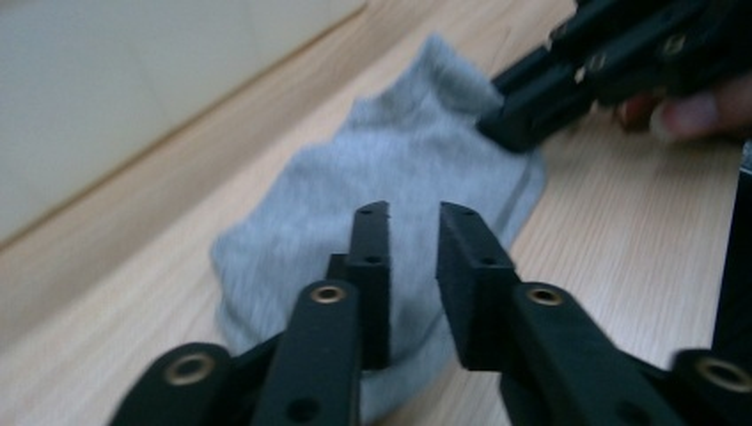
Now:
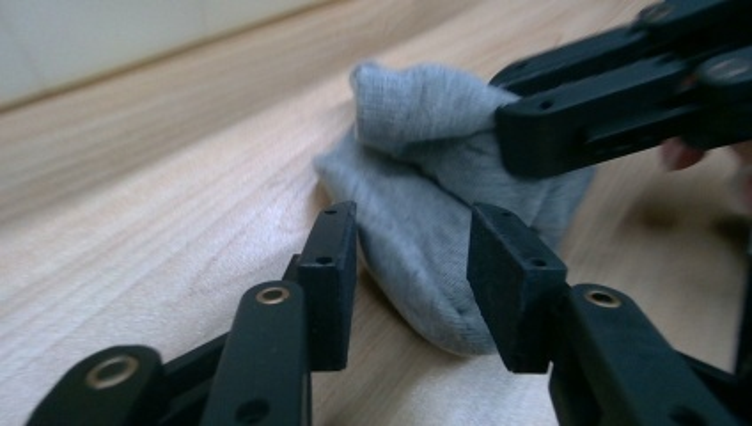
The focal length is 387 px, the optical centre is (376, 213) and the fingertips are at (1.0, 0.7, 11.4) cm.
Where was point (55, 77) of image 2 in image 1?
[56, 195]
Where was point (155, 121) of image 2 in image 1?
[140, 210]
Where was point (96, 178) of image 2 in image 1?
[98, 270]
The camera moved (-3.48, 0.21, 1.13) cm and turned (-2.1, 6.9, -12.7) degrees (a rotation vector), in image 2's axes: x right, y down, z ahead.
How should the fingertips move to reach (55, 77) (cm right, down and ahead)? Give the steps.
Same point in image 1: (56, 195)
Lens distortion: small
Without the rotation = (56, 195) rotated by (2.1, -6.9, 12.7) degrees = (-18, 94)
Disparity in x = -18 - 55 = -73 px
Pixels from centre = -18 - 376 = -394 px
Depth = (focal length · move right - pixels from centre · move ahead) / disparity = (387 · (-3.48) - (-394) · 1.13) / (-73) = (-1346.76 - (-445.22)) / (-73) = -901.54 / (-73) = 12.3 cm
Right of the camera = (x - centre x) · depth / focal length = (55 - 376) · 12.3 / 387 = -10.2 cm
Down from the camera = (y - centre y) · depth / focal length = (77 - 213) · 12.3 / 387 = -4.3 cm
From the fingertips = (right, down, depth) - fingertips = (-10.2, -4.3, 12.3) - (1.0, 0.7, 11.4) = (-11.2, -5.0, 0.9) cm
Would the fingertips close on that exact spot? no
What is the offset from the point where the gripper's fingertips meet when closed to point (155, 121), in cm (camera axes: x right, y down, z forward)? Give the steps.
Same point in image 1: (140, 210)
Lens distortion: small
Without the rotation = (140, 210) rotated by (2.1, -6.9, 12.7) degrees = (79, 133)
Disparity in x = 79 - 155 = -76 px
Pixels from centre = 79 - 376 = -297 px
Depth = (focal length · move right - pixels from centre · move ahead) / disparity = (387 · (-3.48) - (-297) · 1.13) / (-76) = (-1346.76 - (-335.61)) / (-76) = -1011.15 / (-76) = 13.3 cm
Right of the camera = (x - centre x) · depth / focal length = (155 - 376) · 13.3 / 387 = -7.6 cm
Down from the camera = (y - centre y) · depth / focal length = (121 - 213) · 13.3 / 387 = -3.2 cm
From the fingertips = (right, down, depth) - fingertips = (-7.6, -3.2, 13.3) - (1.0, 0.7, 11.4) = (-8.6, -3.9, 1.9) cm
Would the fingertips close on that exact spot? no
